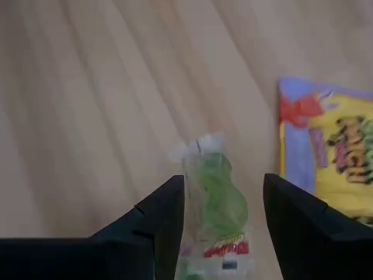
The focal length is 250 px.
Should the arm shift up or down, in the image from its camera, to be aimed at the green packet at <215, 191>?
down
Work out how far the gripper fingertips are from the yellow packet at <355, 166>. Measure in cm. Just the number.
8.5
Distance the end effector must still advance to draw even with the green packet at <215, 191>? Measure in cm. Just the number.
2.8
